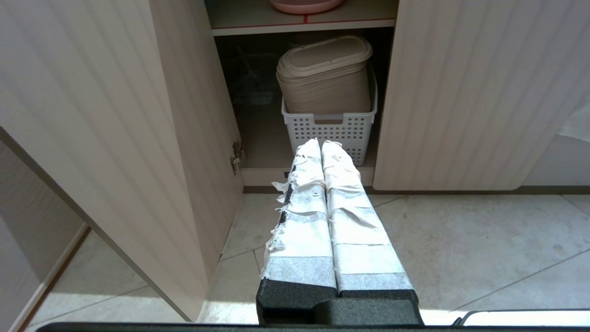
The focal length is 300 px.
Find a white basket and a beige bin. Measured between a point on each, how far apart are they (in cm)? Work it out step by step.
White basket: at (349, 132), depth ~ 83.4 cm
Beige bin: at (322, 67), depth ~ 73.6 cm
Gap in the image plane ~ 16.7 cm
Depth gap = 83.4 - 73.6 = 9.8 cm
Total distance = sqrt(gap in the image plane**2 + depth gap**2) = sqrt(16.7**2 + 9.8**2) = 19.4 cm
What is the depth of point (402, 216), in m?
0.871
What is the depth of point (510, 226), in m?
0.818
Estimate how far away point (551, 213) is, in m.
0.830
